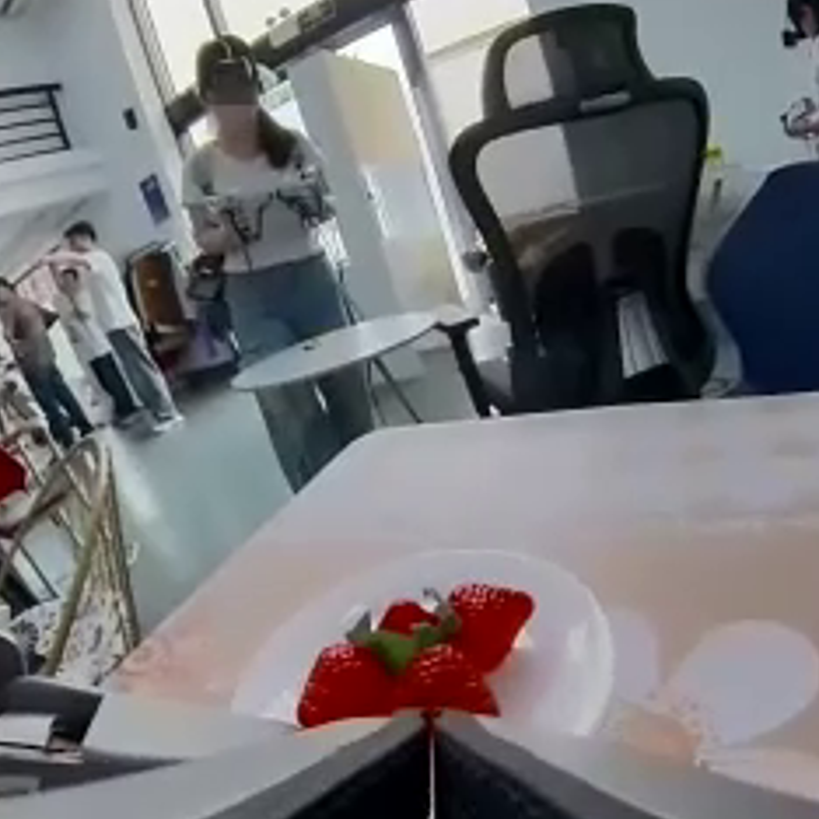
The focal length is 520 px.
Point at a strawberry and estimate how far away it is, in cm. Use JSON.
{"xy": [344, 684], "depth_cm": 15.9}
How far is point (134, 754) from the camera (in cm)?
11.9
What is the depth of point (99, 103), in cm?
402.6
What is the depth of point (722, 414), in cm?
41.7
